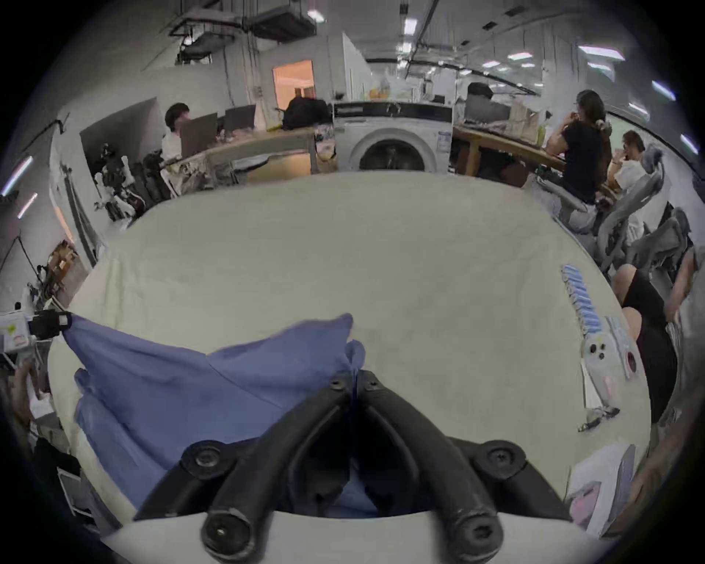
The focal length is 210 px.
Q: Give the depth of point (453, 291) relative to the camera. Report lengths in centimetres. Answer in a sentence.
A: The range from the camera to point (453, 291) is 29.2 cm.
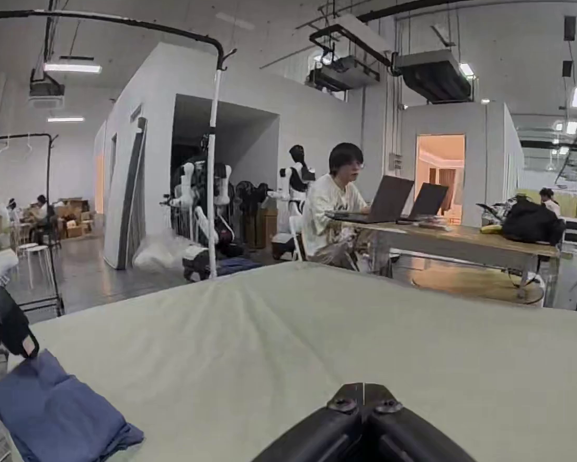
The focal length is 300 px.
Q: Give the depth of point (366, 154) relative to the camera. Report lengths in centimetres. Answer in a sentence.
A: The range from the camera to point (366, 154) is 606.5 cm.
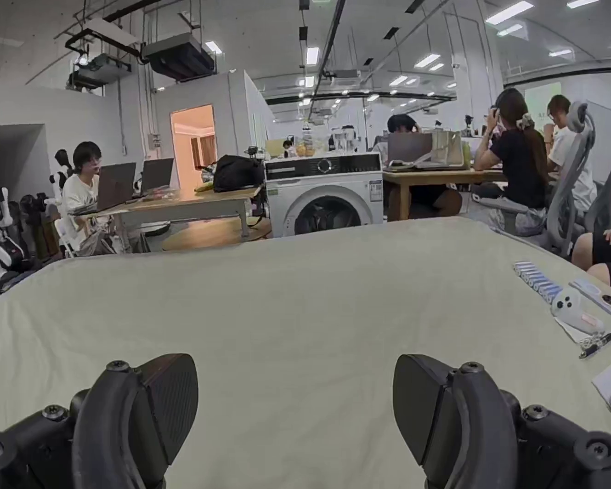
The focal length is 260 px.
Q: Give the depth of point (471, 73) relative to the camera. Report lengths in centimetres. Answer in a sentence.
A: The range from the camera to point (471, 73) is 442.2 cm.
